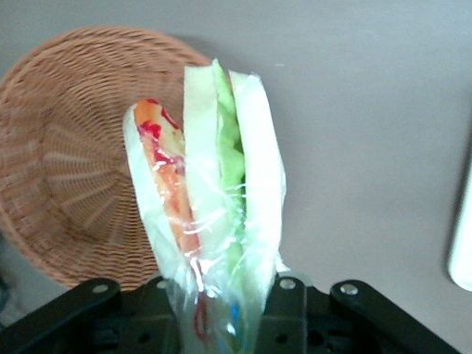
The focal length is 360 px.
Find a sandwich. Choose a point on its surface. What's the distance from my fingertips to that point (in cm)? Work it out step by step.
Where the fingertips would meet: at (238, 254), depth: about 16.3 cm
Sandwich: at (210, 190), depth: about 11.4 cm
Ahead = object depth - fingertip depth = 11.4 - 16.3 = -4.9 cm
Right of the fingertips: about -0.5 cm
Down from the fingertips: about -3.6 cm
Total distance = sqrt(ahead^2 + right^2 + down^2) = sqrt((-4.9)^2 + (-0.5)^2 + (-3.6)^2) = 6.1 cm
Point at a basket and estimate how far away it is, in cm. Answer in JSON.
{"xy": [58, 170], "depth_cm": 40.1}
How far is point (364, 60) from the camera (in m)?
0.383
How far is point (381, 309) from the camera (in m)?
0.103
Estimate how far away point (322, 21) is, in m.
0.375
